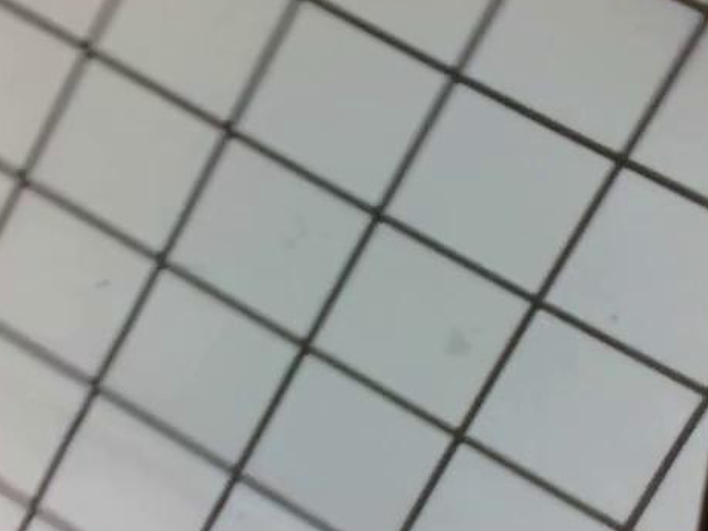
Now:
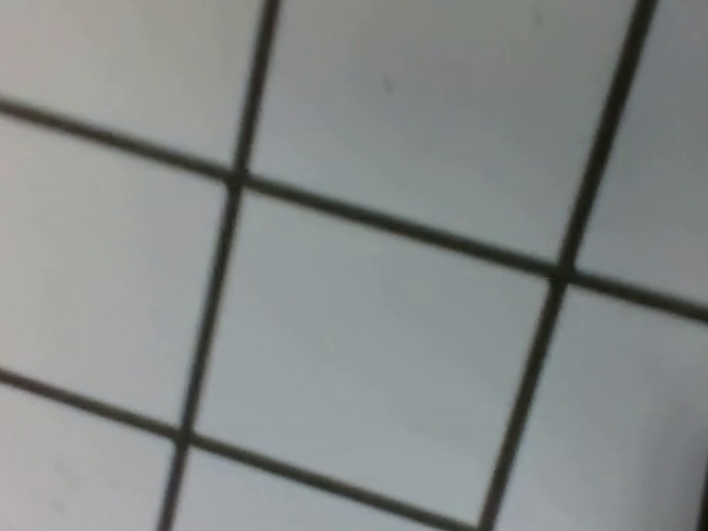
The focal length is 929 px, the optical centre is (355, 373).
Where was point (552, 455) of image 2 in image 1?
[590, 260]
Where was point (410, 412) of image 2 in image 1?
[514, 220]
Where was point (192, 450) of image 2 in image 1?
[380, 224]
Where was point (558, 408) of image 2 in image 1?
[600, 234]
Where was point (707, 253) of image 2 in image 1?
[703, 161]
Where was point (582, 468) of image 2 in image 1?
[605, 271]
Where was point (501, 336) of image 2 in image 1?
[578, 186]
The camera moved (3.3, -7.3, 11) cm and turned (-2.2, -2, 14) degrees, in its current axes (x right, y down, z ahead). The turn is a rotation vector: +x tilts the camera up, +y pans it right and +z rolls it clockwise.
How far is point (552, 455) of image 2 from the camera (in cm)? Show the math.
Match in image 1: (590, 260)
Lens distortion: small
Without the rotation = (590, 260) rotated by (2.2, 2, -14) degrees = (587, 164)
Parallax in y = 164 - 455 = -291 px
Pixels from centre = 164 - 373 = -209 px
Depth = (focal length * move down - pixels from centre * move ahead) / parallax = (929 * (-7.3) - (-209) * 11) / (-291) = (-6781.7 - (-2299)) / (-291) = -4482.7 / (-291) = 15.4 cm
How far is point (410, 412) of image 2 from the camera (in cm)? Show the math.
Match in image 1: (514, 220)
Lens distortion: small
Without the rotation = (514, 220) rotated by (2.2, 2, -14) degrees = (502, 144)
Parallax in y = 144 - 412 = -268 px
Pixels from centre = 144 - 373 = -229 px
Depth = (focal length * move down - pixels from centre * move ahead) / parallax = (929 * (-7.3) - (-229) * 11) / (-268) = (-6781.7 - (-2519)) / (-268) = -4262.7 / (-268) = 15.9 cm
